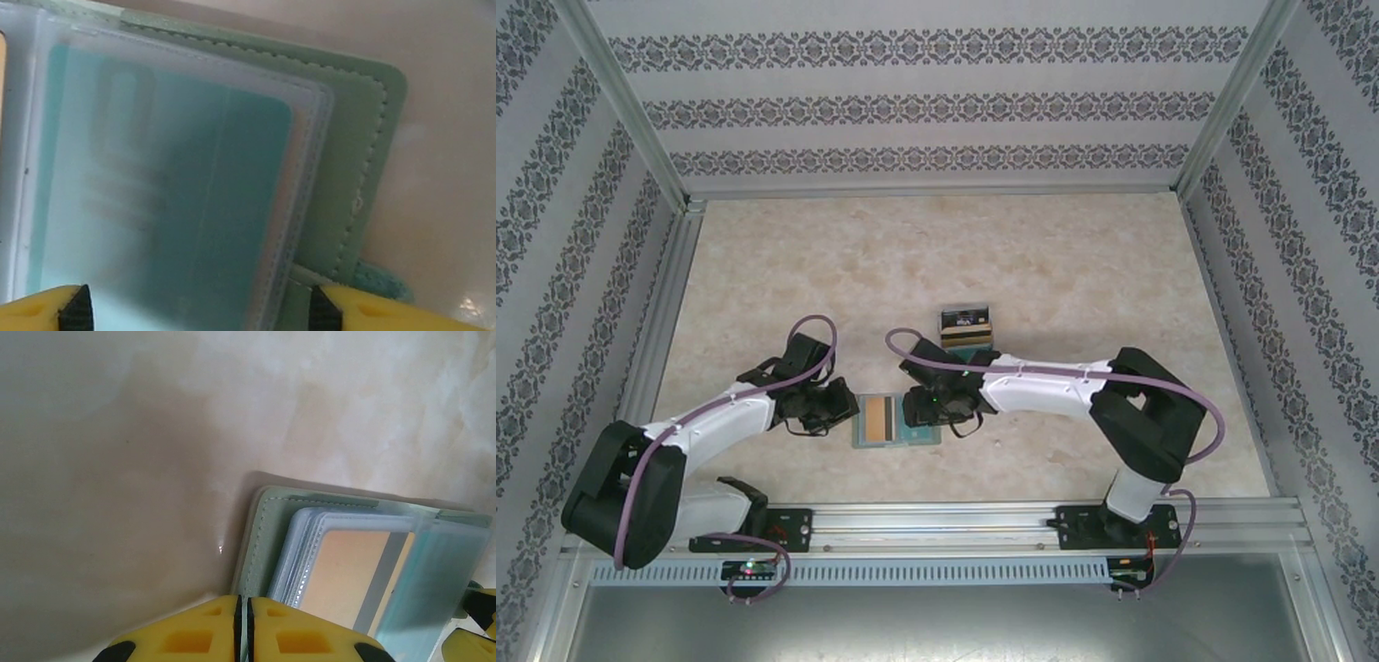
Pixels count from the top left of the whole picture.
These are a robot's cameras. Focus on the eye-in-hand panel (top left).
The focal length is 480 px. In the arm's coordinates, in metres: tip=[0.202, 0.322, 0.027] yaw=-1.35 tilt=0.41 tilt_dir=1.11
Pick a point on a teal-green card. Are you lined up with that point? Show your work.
Teal-green card: at (162, 196)
Spot straight below the gripper: (216, 283)
Error right in the image ≈ -0.013 m
Error up in the image ≈ 0.017 m
Image right, in the arm's axes = (cos(yaw), sin(yaw)) = (cos(-1.35), sin(-1.35)) = (0.219, -0.976)
Image up, in the arm's axes = (-sin(yaw), cos(yaw)) = (0.976, 0.219)
Move = error right × image right + error up × image up = -0.013 × (0.219, -0.976) + 0.017 × (0.976, 0.219) = (0.014, 0.016) m
Goal = tip + move = (0.202, 0.322) + (0.014, 0.016) = (0.216, 0.338) m
Distance to move = √(0.014² + 0.016²) = 0.021 m
Lined up (within 0.02 m)? 0.021 ≥ 0.02, so no
